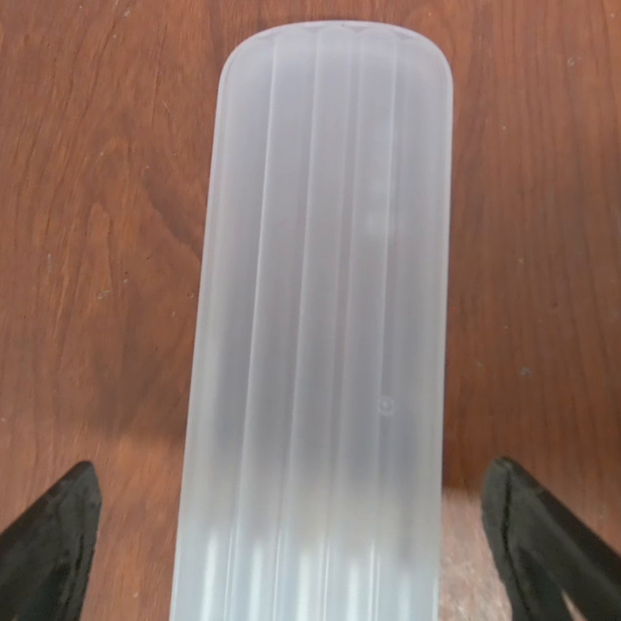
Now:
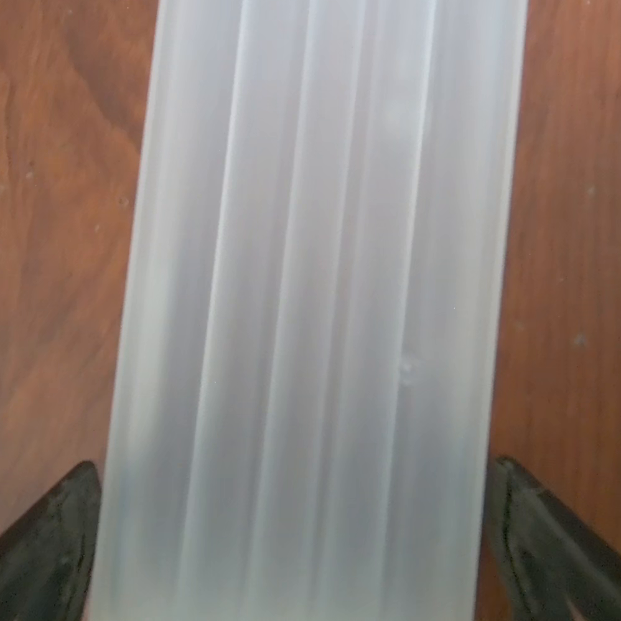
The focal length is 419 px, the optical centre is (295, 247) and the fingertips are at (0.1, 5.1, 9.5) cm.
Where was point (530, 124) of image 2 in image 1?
[471, 216]
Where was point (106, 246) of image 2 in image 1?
[179, 326]
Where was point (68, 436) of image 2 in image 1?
[161, 466]
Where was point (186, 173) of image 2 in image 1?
[231, 271]
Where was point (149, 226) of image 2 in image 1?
[208, 310]
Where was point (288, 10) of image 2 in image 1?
[295, 153]
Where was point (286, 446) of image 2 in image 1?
[308, 464]
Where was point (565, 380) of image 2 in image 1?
[517, 402]
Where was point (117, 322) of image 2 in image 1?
[189, 379]
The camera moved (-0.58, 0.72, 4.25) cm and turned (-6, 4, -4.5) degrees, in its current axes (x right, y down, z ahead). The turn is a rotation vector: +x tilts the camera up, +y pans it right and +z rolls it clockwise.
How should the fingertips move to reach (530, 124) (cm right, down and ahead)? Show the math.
Match in image 1: (471, 216)
Lens distortion: small
Corrected for the turn = (471, 216) rotated by (6, -4, 4.5) degrees = (443, 185)
Parallax in x = 443 - 530 = -87 px
Pixels from centre = 443 - 295 = 148 px
Depth = (focal length × move right - pixels from centre × move ahead) / parallax = (419 × (-0.58) - 148 × 4.25) / (-87) = (-243.02 - 629) / (-87) = -872.02 / (-87) = 10.0 cm
Right of the camera = (x - centre x) × depth / focal length = (530 - 295) × 10.0 / 419 = 5.6 cm
Down from the camera = (y - centre y) × depth / focal length = (124 - 247) × 10.0 / 419 = -2.9 cm
Offset = (right, down, depth) - fingertips = (5.6, -2.9, 10.0) - (0.1, 5.1, 9.5) = (5.5, -8.0, 0.5) cm
Between the fingers? no
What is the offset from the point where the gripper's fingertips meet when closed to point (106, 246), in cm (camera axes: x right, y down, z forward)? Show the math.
Match in image 1: (179, 326)
Lens distortion: small
Corrected for the turn = (179, 326) rotated by (6, -4, 4.5) degrees = (144, 272)
Parallax in x = 144 - 106 = 38 px
Pixels from centre = 144 - 295 = -151 px
Depth = (focal length × move right - pixels from centre × move ahead) / parallax = (419 × (-0.58) - (-151) × 4.25) / 38 = (-243.02 - (-641.75)) / 38 = 398.73 / 38 = 10.5 cm
Right of the camera = (x - centre x) × depth / focal length = (106 - 295) × 10.5 / 419 = -4.7 cm
Down from the camera = (y - centre y) × depth / focal length = (246 - 247) × 10.5 / 419 = 0.0 cm
Offset = (right, down, depth) - fingertips = (-4.7, 0.0, 10.5) - (0.1, 5.1, 9.5) = (-4.8, -5.1, 1.0) cm
Between the fingers? no
